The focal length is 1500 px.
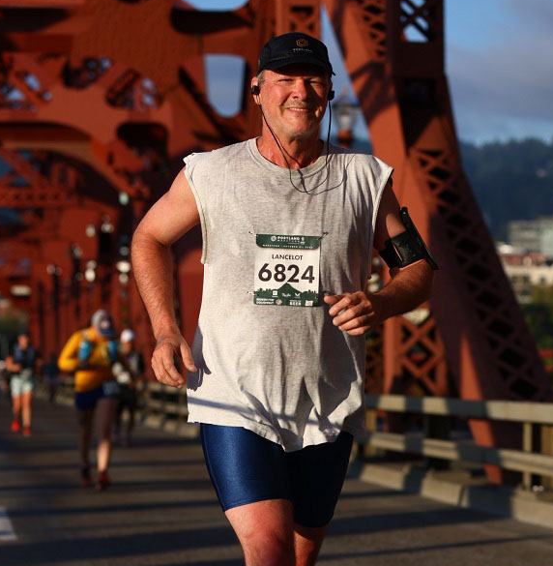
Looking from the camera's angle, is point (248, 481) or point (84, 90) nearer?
point (248, 481)

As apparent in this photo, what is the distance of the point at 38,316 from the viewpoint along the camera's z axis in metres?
73.4

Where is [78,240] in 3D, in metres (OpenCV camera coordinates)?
(-5.73, -1.23, 43.55)

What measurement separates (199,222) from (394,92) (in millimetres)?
8811

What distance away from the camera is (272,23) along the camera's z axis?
19.4 meters

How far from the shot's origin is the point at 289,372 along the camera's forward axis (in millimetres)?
4572

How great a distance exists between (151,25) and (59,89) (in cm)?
450

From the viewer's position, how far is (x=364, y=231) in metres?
4.75

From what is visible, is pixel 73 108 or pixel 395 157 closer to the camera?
pixel 395 157

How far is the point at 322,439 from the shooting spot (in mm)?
4586

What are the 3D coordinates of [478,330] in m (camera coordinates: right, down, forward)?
(1.66, 0.39, 12.40)

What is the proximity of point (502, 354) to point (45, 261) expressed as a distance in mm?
46392

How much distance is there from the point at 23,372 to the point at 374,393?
30.8 feet

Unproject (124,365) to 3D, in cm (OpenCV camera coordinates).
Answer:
(-150, 81, 1481)

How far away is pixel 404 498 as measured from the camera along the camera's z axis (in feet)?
42.6

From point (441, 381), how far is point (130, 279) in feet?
80.5

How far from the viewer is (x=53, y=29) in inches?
791

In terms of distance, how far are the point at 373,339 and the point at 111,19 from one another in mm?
5461

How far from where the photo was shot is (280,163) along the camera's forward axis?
15.5 feet

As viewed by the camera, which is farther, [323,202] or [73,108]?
[73,108]

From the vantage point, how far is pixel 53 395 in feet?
176

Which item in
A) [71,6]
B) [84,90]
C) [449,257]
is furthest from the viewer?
[84,90]

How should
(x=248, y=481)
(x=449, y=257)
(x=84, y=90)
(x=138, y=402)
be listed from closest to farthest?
(x=248, y=481) → (x=449, y=257) → (x=84, y=90) → (x=138, y=402)
